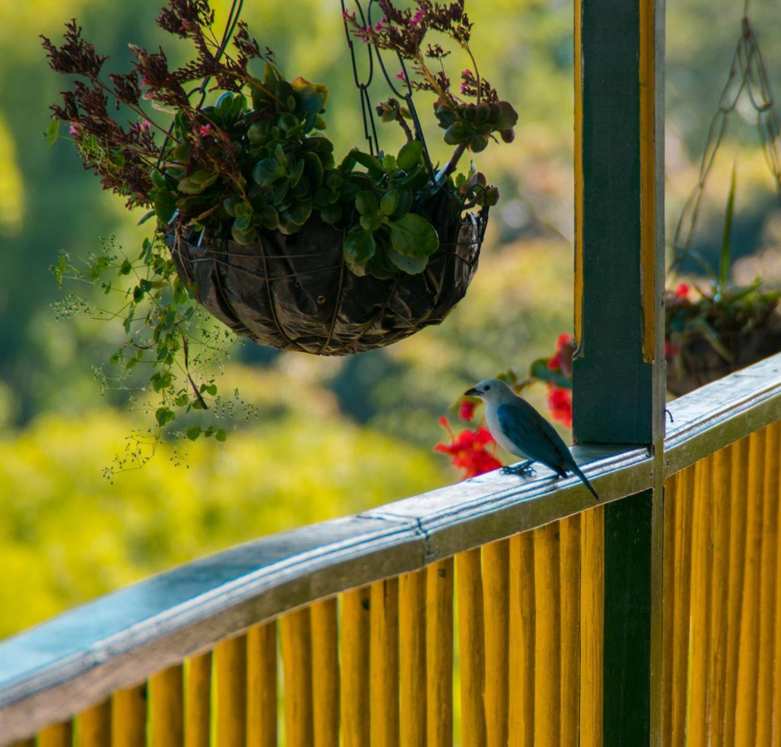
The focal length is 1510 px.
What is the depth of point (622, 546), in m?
1.534
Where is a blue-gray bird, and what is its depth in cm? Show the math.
Position in the image: (524, 432)
Edges: (476, 385), (597, 499)
Apparent size = √((597 - 476)² + (499 - 385)²) = 166 px
True size ≈ 15.8 cm
Distance = focal length × true size / apparent size = 1510 × 15.8 / 166 = 143.7 cm
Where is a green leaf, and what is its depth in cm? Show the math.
Position in the image: (727, 233)
Edges: (720, 293), (736, 161)
Apparent size = √((736 - 720)² + (293 - 161)²) = 133 px
True size ≈ 19.8 cm
Distance = focal length × true size / apparent size = 1510 × 19.8 / 133 = 224.8 cm
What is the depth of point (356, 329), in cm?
136.9
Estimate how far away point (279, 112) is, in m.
1.334
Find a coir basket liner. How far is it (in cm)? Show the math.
Position in the image: (323, 286)
Edges: (183, 279), (466, 286)
Apparent size = √((466 - 183)² + (286 - 279)²) = 283 px
True size ≈ 25.3 cm
Distance = focal length × true size / apparent size = 1510 × 25.3 / 283 = 135.0 cm
